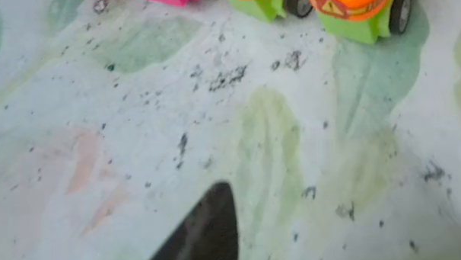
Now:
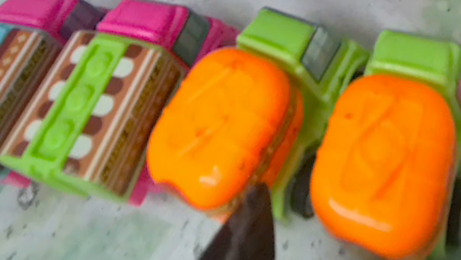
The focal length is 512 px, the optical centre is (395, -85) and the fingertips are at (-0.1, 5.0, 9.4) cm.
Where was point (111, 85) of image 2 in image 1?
out of view
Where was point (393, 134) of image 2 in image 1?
out of view
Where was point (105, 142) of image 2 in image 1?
out of view
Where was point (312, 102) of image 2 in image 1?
out of view
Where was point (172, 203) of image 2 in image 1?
[204, 10]
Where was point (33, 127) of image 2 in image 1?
out of view
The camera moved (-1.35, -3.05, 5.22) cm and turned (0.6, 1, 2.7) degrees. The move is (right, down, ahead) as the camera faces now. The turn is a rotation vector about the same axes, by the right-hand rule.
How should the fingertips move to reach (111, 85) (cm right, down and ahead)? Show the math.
Match in image 1: out of view, so can't triangulate
Depth by eye ≈ 11.4 cm
Right of the camera ≈ -6.3 cm
Down from the camera ≈ 3.5 cm
Offset = (right, down, depth) − fingertips = (-6.3, 3.5, 11.4) − (-0.1, 5.0, 9.4) = (-6.2, -1.5, 2.0) cm
Is that point where the fingertips would close? no
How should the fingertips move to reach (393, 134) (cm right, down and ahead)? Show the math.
Match in image 1: out of view, so can't triangulate
Depth by eye ≈ 9.7 cm
Right of the camera ≈ 0.0 cm
Down from the camera ≈ 3.8 cm
Offset = (right, down, depth) − fingertips = (0.0, 3.8, 9.7) − (-0.1, 5.0, 9.4) = (0.1, -1.2, 0.3) cm
Is that point where the fingertips would close? maybe
